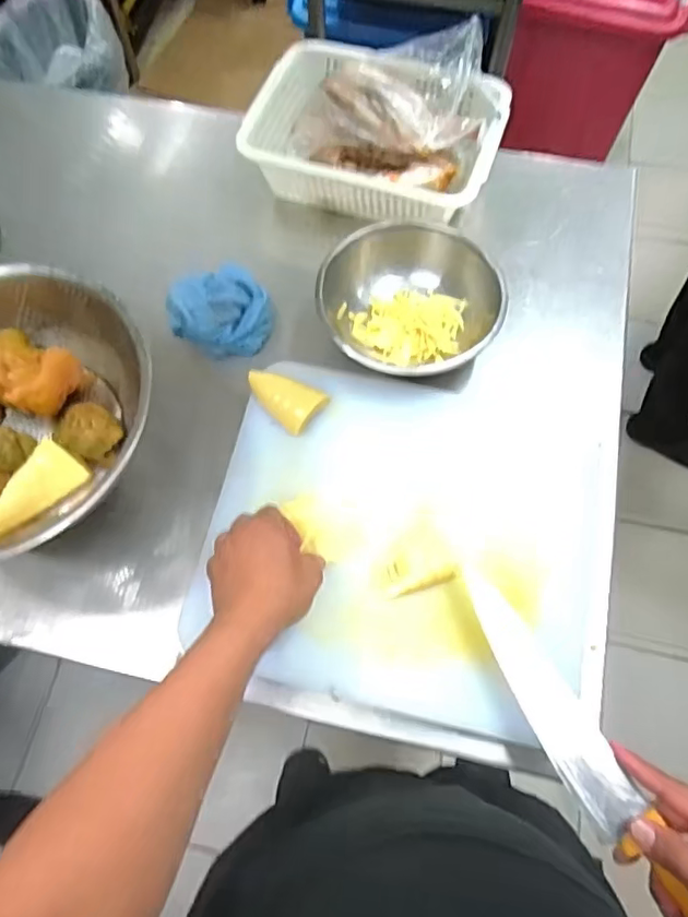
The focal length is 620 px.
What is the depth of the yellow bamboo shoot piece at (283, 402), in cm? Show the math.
Edges: (251, 370), (310, 421)
True span ~ 8.9 cm
Apparent span = sqrt((310 - 251)**2 + (421 - 370)**2) = 78 px
Depth = focal length * true span / apparent span = 620 * 8.9 / 78 = 70.7 cm
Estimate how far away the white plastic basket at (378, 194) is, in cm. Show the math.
Edges: (245, 113), (492, 167)
True span ~ 33.3 cm
Apparent span = sqrt((492 - 245)**2 + (167 - 113)**2) = 253 px
Depth = focal length * true span / apparent span = 620 * 33.3 / 253 = 81.6 cm
